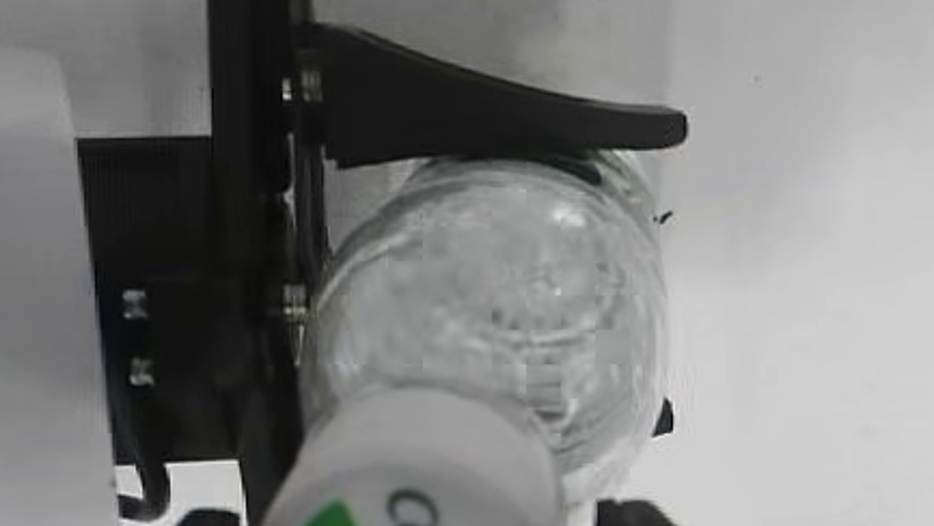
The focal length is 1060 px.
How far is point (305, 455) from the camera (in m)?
0.114
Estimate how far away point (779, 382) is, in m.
0.274
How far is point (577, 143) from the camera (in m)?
0.200
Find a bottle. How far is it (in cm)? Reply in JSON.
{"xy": [482, 345], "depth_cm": 15.7}
